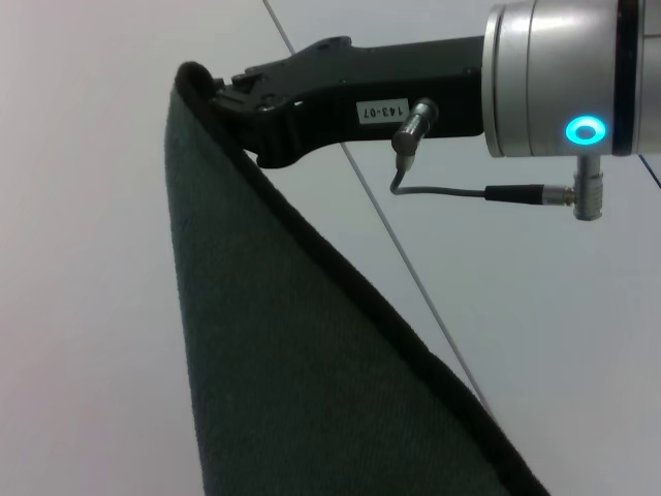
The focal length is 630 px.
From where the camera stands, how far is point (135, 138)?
1.582 feet

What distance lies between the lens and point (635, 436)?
60.7 cm

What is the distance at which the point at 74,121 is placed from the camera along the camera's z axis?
0.468 metres

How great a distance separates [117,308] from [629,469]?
0.489 m

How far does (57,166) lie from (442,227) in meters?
0.332

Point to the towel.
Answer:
[310,392]

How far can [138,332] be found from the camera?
1.469ft

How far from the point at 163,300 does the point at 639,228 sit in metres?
0.501

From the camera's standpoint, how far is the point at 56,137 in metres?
0.459

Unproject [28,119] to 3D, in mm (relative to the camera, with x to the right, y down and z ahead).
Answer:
(-211, -94, 455)

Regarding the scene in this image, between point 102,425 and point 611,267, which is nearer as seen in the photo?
point 102,425

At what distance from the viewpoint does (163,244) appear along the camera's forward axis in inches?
18.37

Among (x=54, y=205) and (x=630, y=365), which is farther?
(x=630, y=365)

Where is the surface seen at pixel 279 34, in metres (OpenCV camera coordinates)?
(-0.040, -0.195, 0.568)

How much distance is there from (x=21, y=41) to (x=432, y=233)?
372 mm

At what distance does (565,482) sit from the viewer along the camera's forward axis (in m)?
0.576

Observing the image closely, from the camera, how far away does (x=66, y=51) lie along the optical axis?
1.589 ft
